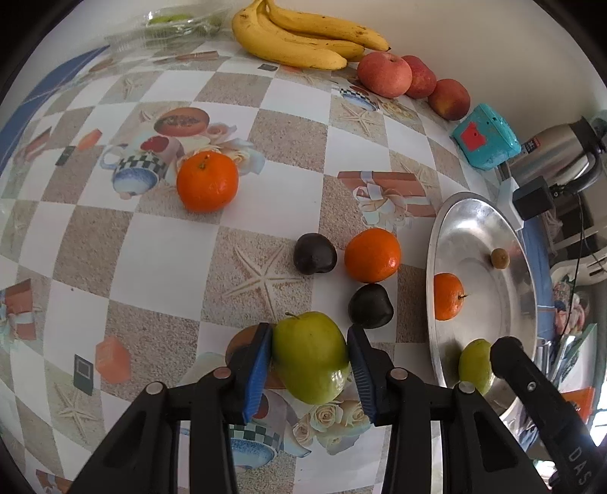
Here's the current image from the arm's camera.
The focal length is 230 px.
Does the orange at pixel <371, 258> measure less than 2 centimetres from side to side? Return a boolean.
false

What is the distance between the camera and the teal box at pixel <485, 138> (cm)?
21.7 centimetres

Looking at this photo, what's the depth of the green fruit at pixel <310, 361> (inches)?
4.0 inches

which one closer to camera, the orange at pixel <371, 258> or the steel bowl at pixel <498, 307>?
the orange

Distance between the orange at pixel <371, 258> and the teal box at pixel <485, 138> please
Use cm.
29.0 centimetres

